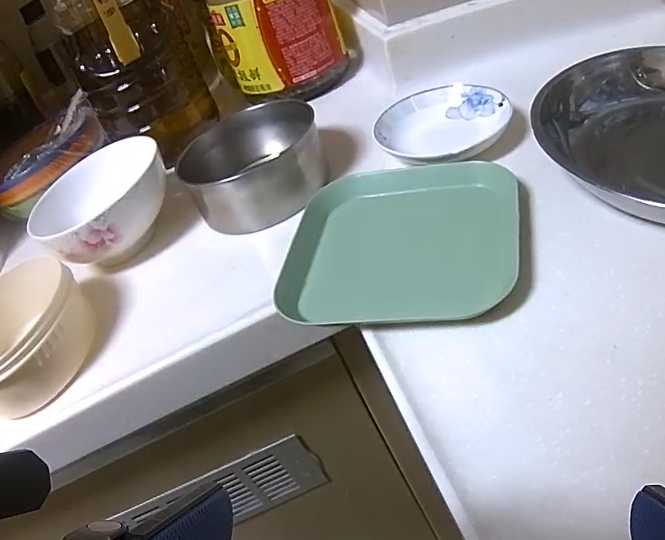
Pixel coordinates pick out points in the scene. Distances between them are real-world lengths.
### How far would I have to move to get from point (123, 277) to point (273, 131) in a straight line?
16.3 cm

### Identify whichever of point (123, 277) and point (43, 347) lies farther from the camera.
Point (123, 277)

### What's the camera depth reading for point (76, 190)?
50.0 cm

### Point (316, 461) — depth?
49.5 cm

